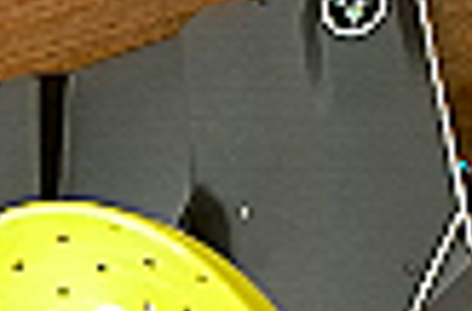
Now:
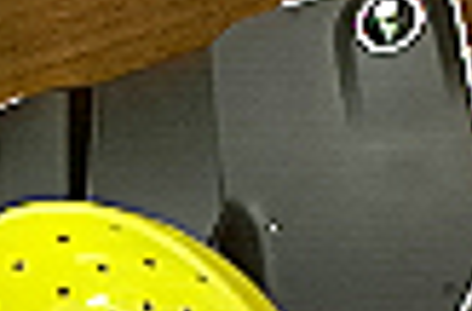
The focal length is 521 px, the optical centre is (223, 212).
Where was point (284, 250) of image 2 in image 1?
[254, 232]
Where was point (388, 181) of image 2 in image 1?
[352, 164]
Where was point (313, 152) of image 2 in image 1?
[280, 137]
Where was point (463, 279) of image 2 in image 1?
[423, 257]
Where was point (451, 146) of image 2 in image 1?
[411, 128]
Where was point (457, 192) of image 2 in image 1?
[418, 174]
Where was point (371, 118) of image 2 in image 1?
[335, 102]
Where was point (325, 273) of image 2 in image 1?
[291, 255]
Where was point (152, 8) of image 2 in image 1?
out of view
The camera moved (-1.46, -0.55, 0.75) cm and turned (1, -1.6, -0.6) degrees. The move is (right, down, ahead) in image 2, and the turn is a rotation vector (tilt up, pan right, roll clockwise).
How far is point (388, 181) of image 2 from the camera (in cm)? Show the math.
In image 1: (352, 164)
Lens distortion: small
Without the rotation = (352, 164) rotated by (-1, 1.6, 0.6) degrees = (368, 174)
Parallax in x = 368 - 388 = -20 px
Pixels from centre = 368 - 223 = 145 px
Depth = (focal length * move right - pixels from centre * move ahead) / parallax = (521 * (-1.46) - 145 * 0.75) / (-20) = (-760.66 - 108.75) / (-20) = -869.41 / (-20) = 43.5 cm
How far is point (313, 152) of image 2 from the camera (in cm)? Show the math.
In image 1: (280, 137)
Lens distortion: small
Without the rotation = (280, 137) rotated by (-1, 1.6, 0.6) degrees = (295, 147)
Parallax in x = 295 - 313 = -18 px
Pixels from centre = 295 - 223 = 72 px
Depth = (focal length * move right - pixels from centre * move ahead) / parallax = (521 * (-1.46) - 72 * 0.75) / (-18) = (-760.66 - 54) / (-18) = -814.66 / (-18) = 45.3 cm
